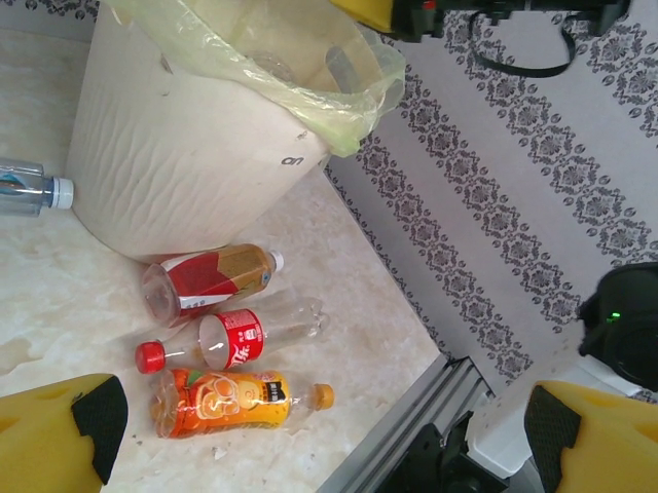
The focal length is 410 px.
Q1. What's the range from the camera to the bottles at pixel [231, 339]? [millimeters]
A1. 428 millimetres

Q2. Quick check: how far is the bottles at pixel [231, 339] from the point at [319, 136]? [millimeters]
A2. 229 millimetres

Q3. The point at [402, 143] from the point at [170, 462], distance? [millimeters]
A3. 655 millimetres

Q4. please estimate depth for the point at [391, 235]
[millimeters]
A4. 852 millimetres

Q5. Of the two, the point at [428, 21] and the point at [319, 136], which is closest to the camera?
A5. The point at [428, 21]

